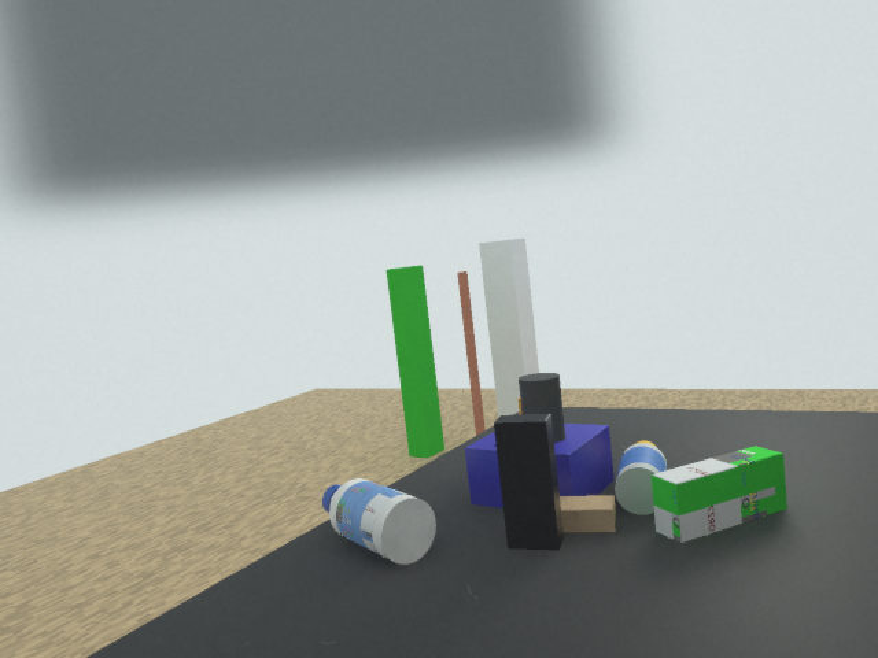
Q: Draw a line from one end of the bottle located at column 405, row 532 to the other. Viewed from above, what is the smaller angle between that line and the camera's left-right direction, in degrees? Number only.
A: 53
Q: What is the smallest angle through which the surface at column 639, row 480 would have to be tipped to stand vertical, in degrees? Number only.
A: 0
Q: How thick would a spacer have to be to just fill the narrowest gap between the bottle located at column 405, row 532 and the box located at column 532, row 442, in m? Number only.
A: 0.061
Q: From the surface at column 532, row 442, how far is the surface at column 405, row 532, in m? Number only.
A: 0.134
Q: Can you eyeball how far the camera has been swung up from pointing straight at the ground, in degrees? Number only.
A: 84
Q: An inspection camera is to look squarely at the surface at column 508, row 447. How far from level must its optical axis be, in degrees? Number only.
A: 0
